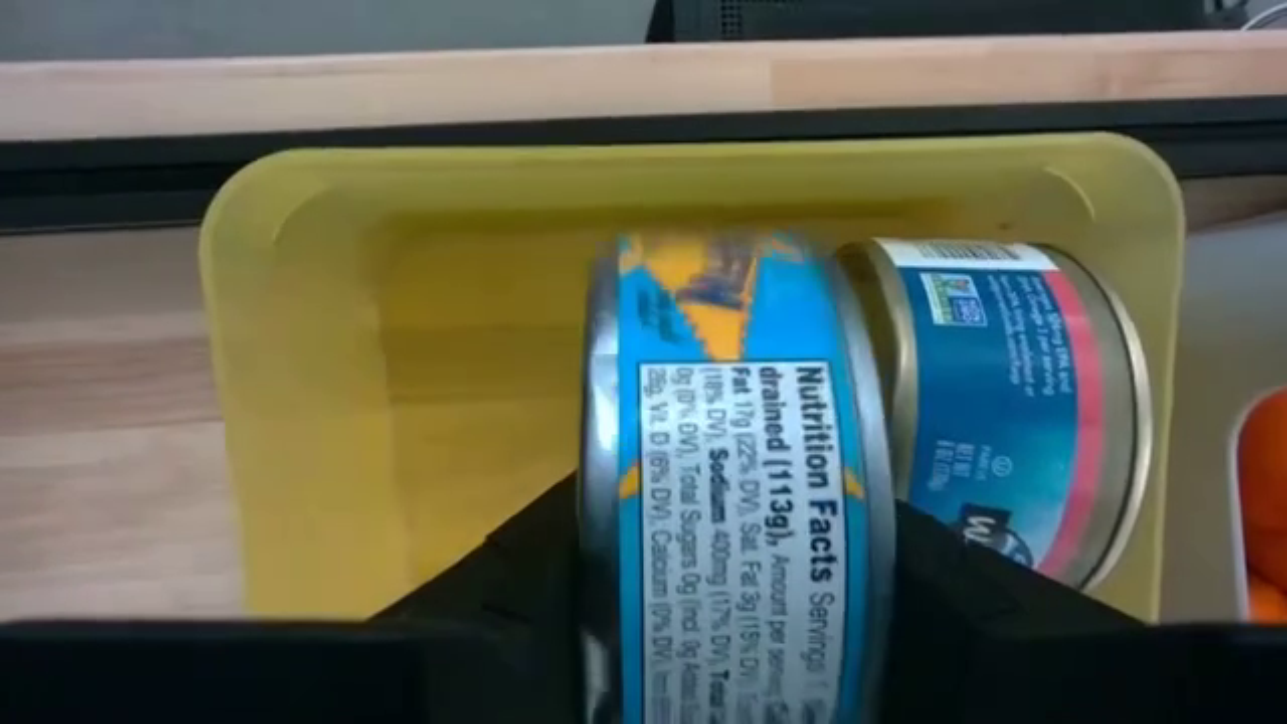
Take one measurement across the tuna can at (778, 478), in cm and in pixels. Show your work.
Physical size ≈ 3.5 cm
Opposite edges: (580, 478), (889, 478)
Apparent size = 889 - 580 = 309 px
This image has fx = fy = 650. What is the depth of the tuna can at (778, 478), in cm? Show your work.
Depth = focal length * physical size / apparent size = 650 * 3.5 / 309 = 7.4 cm
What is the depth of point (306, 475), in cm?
14.1
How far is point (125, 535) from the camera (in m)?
0.181
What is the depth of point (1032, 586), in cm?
6.4
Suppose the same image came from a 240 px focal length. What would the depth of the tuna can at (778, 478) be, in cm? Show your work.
Depth = focal length * physical size / apparent size = 240 * 3.5 / 309 = 2.7 cm
